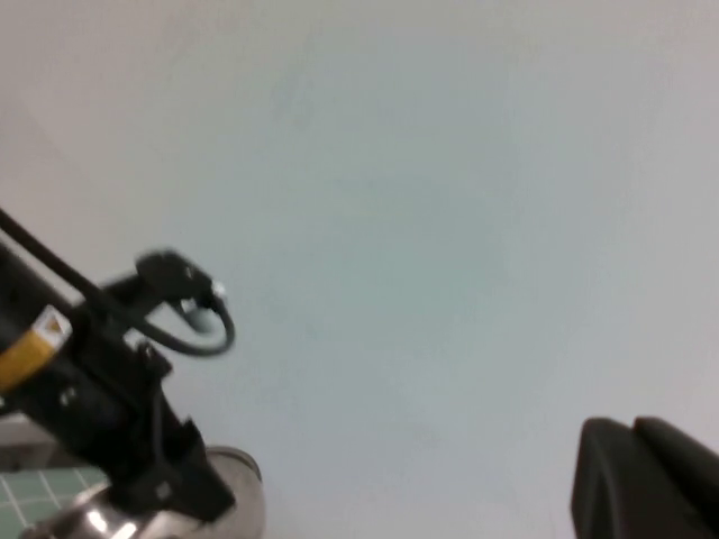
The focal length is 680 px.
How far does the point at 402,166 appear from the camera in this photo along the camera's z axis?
63.0cm

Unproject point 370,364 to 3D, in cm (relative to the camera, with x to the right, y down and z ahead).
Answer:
(1.3, 7.7, 65.6)

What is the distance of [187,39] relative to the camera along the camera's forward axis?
731mm

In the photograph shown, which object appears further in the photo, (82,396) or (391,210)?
(391,210)

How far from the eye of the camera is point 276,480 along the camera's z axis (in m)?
0.714

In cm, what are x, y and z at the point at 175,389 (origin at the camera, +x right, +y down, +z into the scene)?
(-20.6, 11.9, 77.8)

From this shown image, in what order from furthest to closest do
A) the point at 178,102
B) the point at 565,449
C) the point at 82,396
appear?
the point at 178,102 > the point at 565,449 > the point at 82,396

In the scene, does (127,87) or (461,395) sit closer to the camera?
(461,395)

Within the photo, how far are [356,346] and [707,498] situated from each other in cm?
57.7

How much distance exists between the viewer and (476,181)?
0.597 m

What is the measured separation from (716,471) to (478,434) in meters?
0.522

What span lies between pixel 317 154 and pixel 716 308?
1.230 feet

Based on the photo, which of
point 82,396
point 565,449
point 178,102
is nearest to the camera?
point 82,396

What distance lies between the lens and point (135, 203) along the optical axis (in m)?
0.768

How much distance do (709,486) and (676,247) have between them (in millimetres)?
472

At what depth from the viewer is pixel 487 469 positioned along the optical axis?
1.958ft

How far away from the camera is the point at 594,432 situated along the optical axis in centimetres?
11.0

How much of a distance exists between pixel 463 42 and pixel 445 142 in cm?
8.6

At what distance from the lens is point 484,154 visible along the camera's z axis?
1.947ft

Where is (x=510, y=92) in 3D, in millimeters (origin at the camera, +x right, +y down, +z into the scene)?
(130, -163, 582)

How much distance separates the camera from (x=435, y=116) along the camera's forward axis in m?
0.613

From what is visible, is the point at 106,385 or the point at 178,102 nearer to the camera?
the point at 106,385

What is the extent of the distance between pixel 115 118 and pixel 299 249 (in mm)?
285
